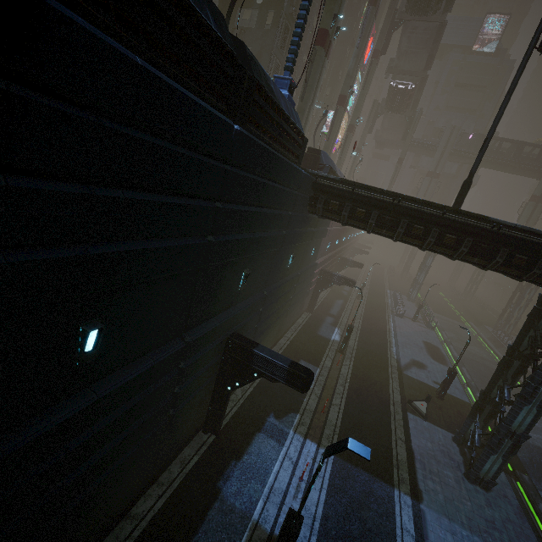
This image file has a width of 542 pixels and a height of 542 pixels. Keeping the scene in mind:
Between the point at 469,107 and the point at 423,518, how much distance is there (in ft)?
240

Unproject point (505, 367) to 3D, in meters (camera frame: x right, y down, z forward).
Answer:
(12.35, 5.11, 14.29)

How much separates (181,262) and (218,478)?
358 inches

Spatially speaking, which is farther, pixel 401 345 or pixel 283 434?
pixel 401 345

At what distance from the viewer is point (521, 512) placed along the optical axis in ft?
41.9

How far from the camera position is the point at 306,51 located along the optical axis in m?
33.2

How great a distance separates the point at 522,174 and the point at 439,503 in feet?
198

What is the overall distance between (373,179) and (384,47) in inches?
1425

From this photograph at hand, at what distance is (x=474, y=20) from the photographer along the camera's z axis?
186 feet

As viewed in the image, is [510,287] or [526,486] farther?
[510,287]

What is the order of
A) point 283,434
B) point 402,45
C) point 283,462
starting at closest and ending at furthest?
point 283,462, point 283,434, point 402,45

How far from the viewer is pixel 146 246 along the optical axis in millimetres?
5230

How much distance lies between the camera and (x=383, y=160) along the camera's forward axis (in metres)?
67.8

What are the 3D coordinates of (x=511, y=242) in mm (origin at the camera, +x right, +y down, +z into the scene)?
(9780, -1152, 11000)

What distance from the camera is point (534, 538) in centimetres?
1175

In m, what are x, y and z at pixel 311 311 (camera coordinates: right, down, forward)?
(4.21, 4.21, 28.36)

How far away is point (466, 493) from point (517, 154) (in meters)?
56.3

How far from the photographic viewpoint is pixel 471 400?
22969 millimetres

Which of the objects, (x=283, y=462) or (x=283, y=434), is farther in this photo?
(x=283, y=434)

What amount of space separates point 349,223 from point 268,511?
12.6 meters

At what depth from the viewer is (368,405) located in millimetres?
17016

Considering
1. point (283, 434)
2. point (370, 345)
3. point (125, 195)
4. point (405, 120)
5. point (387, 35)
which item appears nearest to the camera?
point (125, 195)

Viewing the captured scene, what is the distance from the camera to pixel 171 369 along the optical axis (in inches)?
304
